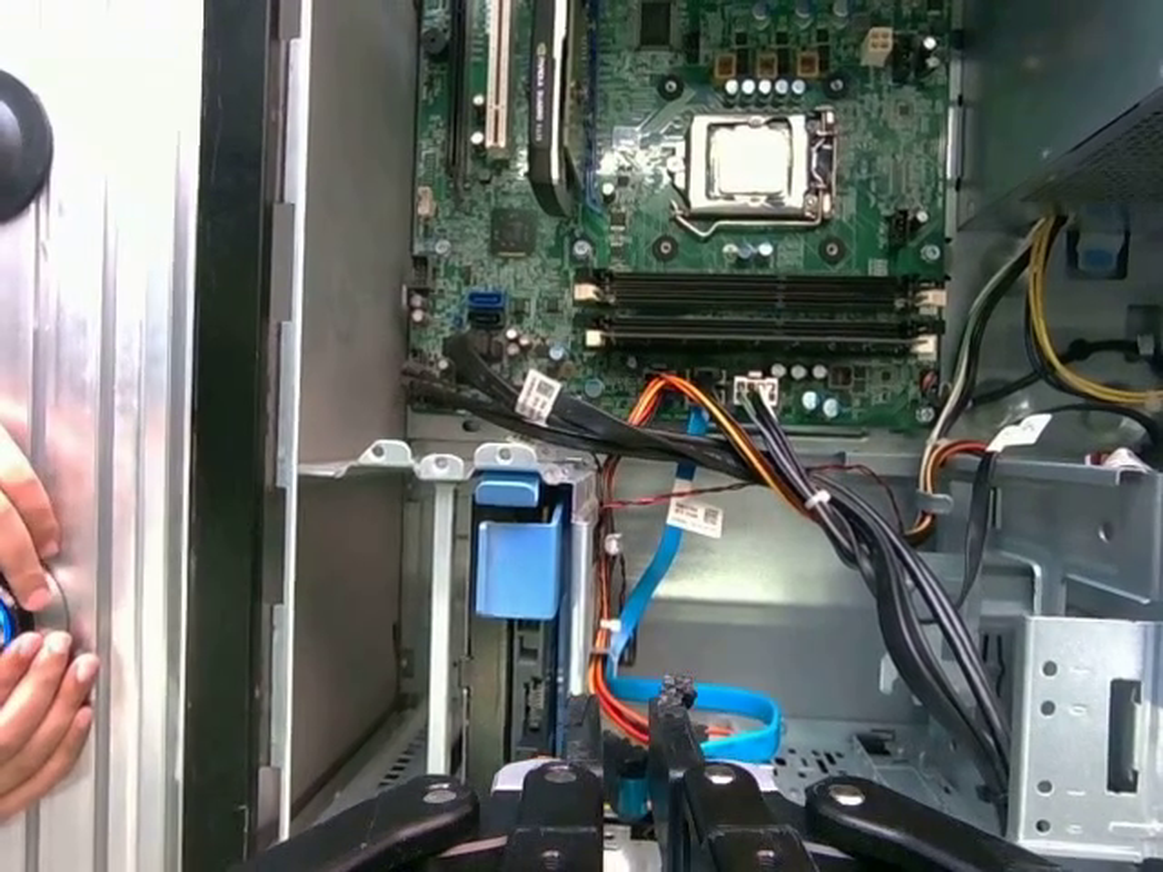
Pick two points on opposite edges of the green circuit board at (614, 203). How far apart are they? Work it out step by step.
Physical size ≈ 24.2 cm
Edges: (417, 196), (943, 216)
Size in the image = √((943 - 417)² + (216 - 196)²) = 526 px
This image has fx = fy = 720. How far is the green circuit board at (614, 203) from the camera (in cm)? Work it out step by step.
Distance = focal length × physical size / size in the image = 720 × 24.2 / 526 = 33.1 cm
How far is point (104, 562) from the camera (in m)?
0.38
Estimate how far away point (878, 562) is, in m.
0.26
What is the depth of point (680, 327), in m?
0.32
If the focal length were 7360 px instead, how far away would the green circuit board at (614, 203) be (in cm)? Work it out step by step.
Distance = focal length × physical size / size in the image = 7360 × 24.2 / 526 = 338.6 cm
